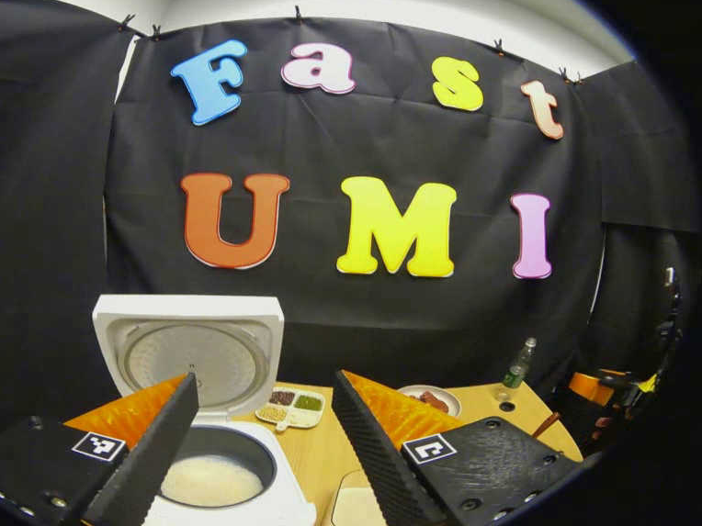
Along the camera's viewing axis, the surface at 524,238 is 31.3 inches out.
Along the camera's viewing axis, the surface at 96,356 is 23.8 inches out.
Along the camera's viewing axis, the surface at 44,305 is 17.3 inches out.
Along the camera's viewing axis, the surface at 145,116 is 24.6 inches out.
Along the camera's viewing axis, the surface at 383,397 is 4.8 inches out.
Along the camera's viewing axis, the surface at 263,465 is 12.6 inches out.
